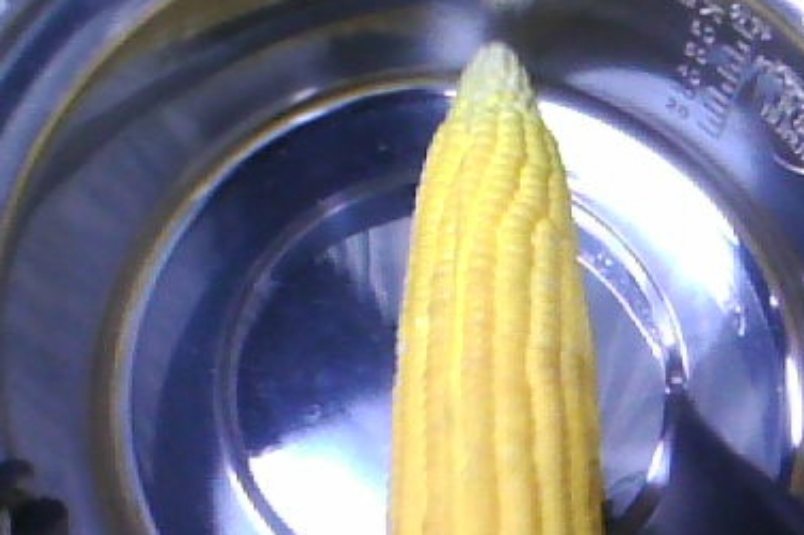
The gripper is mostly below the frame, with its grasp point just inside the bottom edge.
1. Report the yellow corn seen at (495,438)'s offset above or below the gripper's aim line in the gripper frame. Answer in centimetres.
For the arm to point straight at the yellow corn seen at (495,438), its up/down shift in the gripper's frame is 5.0 cm down.
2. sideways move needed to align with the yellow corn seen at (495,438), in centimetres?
The side offset from the fingertips to the yellow corn seen at (495,438) works out to 3.2 cm to the right.
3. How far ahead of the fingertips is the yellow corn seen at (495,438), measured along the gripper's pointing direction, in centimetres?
The gripper's remaining advance to be level with the yellow corn seen at (495,438) is 10.3 cm.
